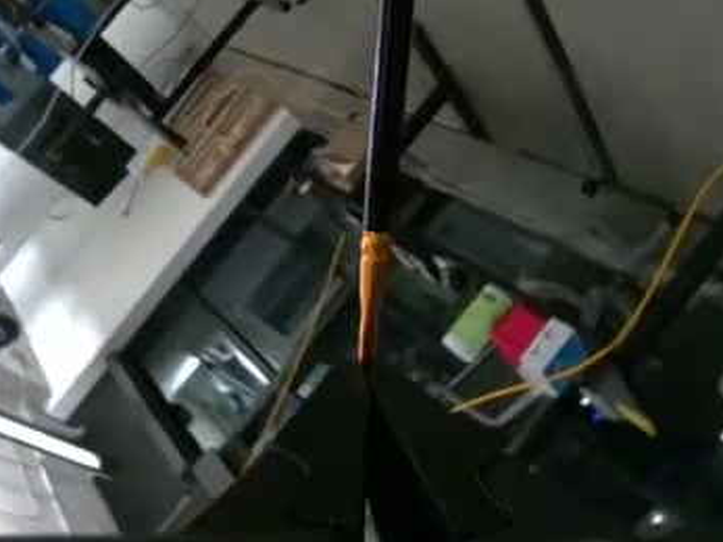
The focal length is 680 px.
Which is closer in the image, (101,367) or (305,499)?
(305,499)

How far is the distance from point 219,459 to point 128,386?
1.07 meters

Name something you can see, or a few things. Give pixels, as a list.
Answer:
- thin dark brush [380,130]

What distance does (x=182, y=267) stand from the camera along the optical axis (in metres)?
5.32

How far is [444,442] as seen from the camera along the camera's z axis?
75 millimetres

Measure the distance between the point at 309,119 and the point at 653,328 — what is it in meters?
3.66

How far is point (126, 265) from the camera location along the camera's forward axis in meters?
5.30

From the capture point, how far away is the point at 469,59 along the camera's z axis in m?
2.76

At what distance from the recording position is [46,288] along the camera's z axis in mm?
5456

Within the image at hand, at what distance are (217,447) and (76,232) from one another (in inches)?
92.88

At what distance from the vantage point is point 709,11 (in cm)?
169.8

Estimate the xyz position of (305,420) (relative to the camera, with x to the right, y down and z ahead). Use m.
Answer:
(-0.007, 0.018, 0.079)

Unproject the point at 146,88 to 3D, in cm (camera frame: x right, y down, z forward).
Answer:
(-98.3, -83.2, 302.6)

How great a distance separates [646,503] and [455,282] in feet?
5.05

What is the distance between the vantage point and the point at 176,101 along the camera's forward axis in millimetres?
3297

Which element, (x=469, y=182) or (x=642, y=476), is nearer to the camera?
(x=642, y=476)

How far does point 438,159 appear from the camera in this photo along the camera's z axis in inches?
155.91

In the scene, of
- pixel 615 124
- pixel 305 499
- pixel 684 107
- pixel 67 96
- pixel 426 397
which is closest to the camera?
pixel 305 499
